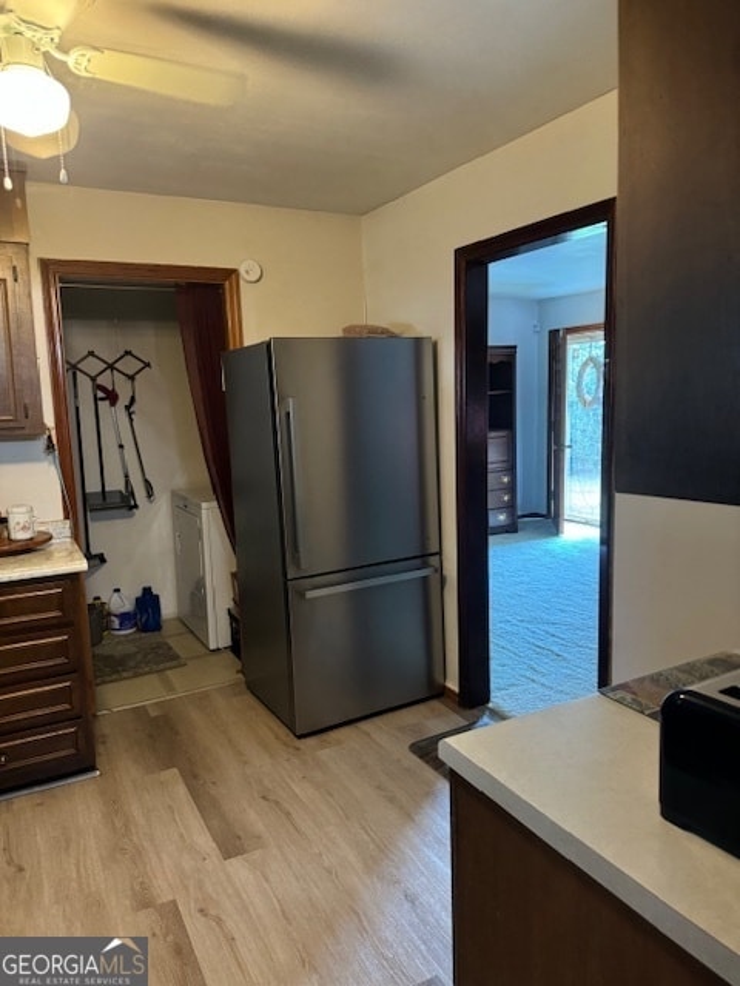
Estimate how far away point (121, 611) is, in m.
4.38
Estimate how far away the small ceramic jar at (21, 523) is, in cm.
281.6
